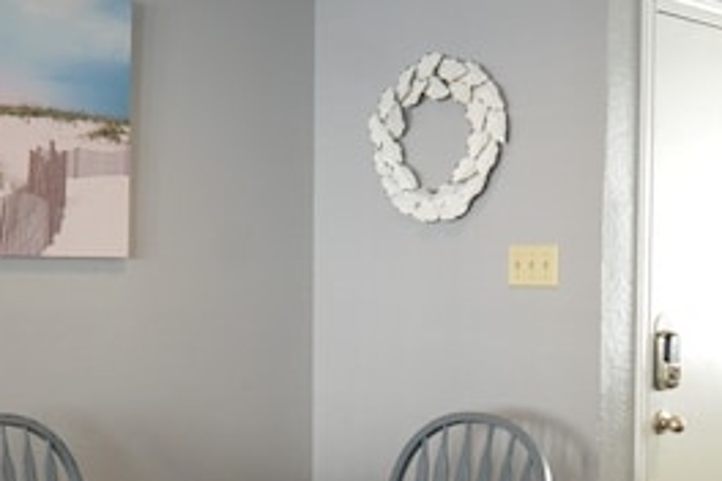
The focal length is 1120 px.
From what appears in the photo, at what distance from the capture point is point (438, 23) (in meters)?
3.25

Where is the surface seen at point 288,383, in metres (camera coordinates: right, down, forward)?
(-0.23, 0.46, 3.53)

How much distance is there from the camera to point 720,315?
325cm

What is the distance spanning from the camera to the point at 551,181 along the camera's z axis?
297cm

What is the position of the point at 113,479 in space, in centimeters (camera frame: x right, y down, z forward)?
(-70, 67, 305)

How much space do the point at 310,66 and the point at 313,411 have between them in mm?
1105

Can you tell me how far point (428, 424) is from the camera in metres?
2.98

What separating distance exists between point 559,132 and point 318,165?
902 mm

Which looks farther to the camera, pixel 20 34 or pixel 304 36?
pixel 304 36

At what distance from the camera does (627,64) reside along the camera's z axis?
2940 mm

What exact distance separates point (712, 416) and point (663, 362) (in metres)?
0.32

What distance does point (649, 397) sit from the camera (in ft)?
9.83

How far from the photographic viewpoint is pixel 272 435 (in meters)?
3.48

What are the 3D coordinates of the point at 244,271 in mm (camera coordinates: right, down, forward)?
(-360, 98, 3422)

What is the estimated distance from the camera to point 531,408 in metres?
2.98

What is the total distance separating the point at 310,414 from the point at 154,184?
93 centimetres

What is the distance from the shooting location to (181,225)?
3.27 m

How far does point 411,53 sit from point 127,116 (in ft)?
2.78

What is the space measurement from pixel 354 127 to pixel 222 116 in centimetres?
41

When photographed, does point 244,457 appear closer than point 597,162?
No
